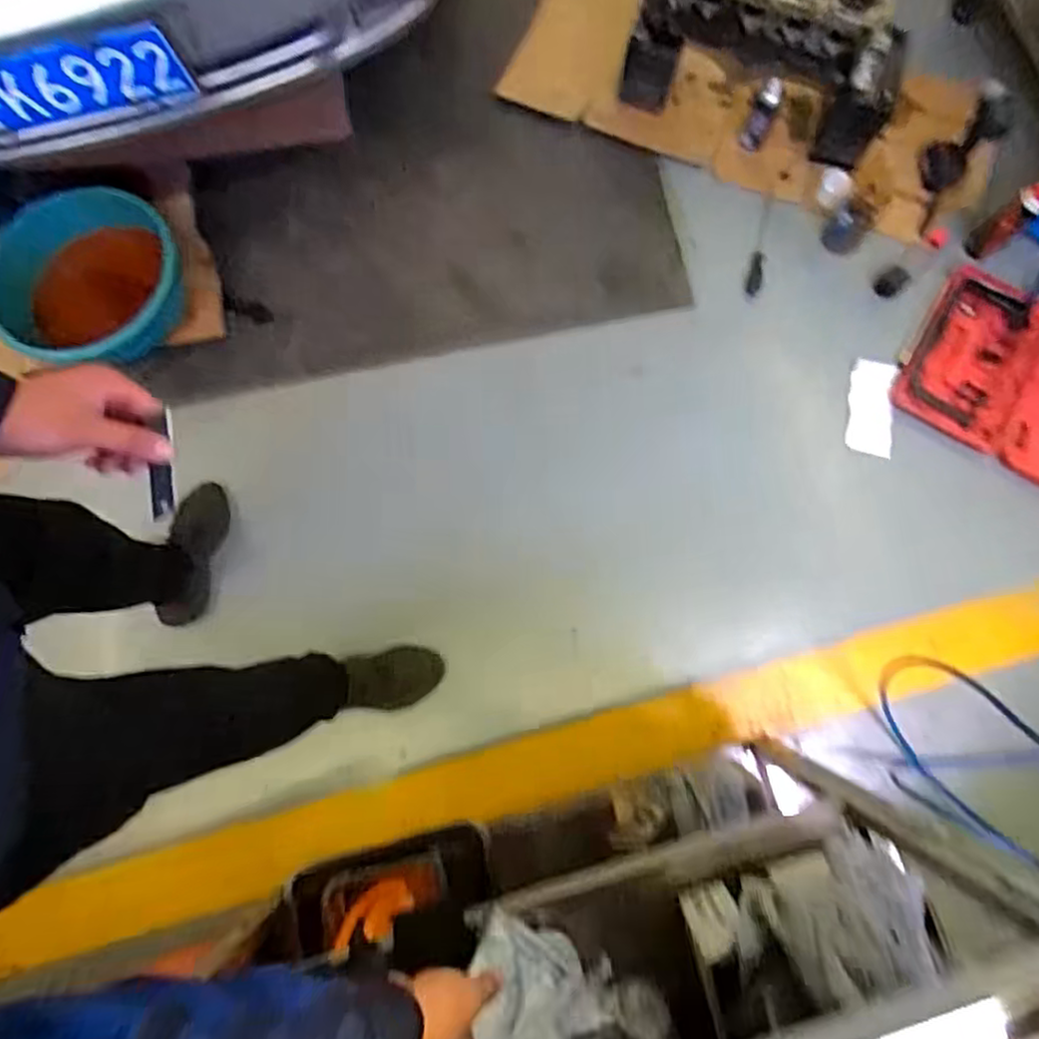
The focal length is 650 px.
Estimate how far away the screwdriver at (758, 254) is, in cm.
156.5
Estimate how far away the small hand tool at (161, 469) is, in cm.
52.6
